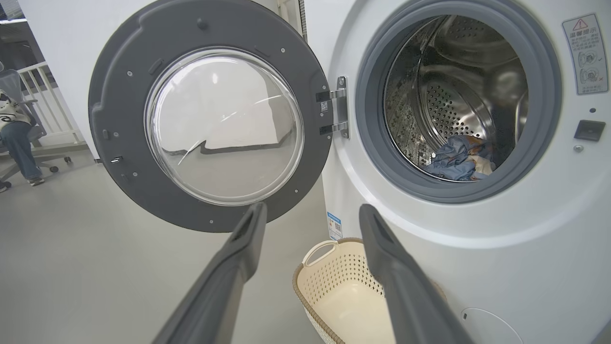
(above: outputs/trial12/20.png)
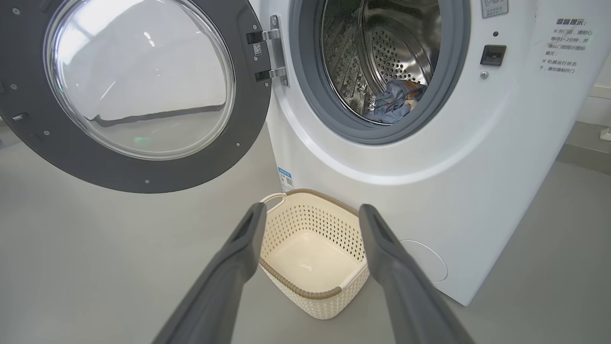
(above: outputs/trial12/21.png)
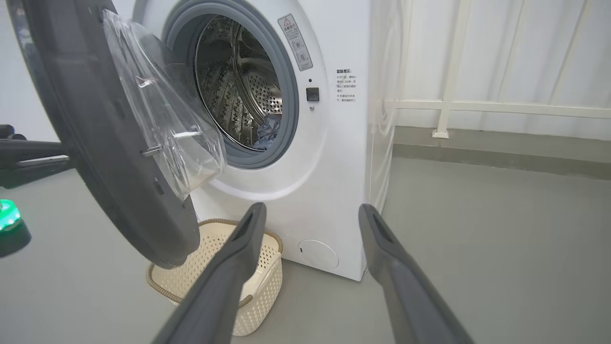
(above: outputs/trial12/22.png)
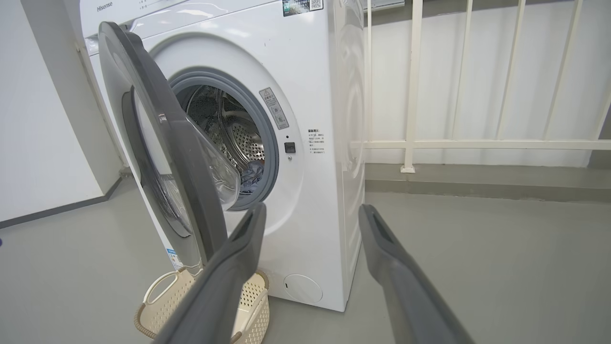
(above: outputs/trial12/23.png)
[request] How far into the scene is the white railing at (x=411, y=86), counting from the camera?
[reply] approximately 0.948 m
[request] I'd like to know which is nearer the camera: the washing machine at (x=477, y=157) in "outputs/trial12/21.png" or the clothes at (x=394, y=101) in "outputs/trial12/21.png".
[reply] the washing machine
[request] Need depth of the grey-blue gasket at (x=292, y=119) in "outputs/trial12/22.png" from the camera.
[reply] approximately 0.413 m
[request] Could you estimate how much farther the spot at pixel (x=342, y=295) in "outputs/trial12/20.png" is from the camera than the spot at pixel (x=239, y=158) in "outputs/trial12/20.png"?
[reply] approximately 0.155 m
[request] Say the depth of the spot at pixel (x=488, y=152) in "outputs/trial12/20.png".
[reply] approximately 0.516 m
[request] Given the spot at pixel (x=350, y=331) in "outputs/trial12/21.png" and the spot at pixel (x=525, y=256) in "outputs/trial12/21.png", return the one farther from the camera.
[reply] the spot at pixel (x=525, y=256) in "outputs/trial12/21.png"
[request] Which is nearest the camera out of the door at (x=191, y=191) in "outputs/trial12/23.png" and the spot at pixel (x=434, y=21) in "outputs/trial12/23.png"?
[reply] the door at (x=191, y=191) in "outputs/trial12/23.png"
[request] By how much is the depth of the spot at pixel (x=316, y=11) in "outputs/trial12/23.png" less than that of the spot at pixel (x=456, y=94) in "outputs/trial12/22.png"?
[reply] 0.622 m
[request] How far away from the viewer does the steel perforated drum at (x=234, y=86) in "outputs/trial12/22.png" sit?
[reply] approximately 0.702 m
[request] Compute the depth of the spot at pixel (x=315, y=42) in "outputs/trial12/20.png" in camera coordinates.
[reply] approximately 0.484 m
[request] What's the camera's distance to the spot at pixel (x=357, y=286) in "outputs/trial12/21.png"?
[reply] approximately 0.415 m
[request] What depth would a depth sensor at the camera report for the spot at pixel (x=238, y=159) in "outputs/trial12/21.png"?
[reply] approximately 0.536 m
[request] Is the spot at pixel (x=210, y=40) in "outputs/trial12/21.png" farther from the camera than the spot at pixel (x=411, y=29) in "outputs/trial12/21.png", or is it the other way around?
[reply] the spot at pixel (x=411, y=29) in "outputs/trial12/21.png"
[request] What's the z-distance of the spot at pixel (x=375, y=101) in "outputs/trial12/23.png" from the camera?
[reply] approximately 1.081 m
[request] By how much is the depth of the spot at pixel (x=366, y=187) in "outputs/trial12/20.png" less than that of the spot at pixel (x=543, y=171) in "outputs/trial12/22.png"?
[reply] 0.329 m
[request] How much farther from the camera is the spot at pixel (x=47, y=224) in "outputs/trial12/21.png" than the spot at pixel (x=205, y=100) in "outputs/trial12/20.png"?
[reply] 0.423 m
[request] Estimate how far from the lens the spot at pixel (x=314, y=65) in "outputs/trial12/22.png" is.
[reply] approximately 0.352 m
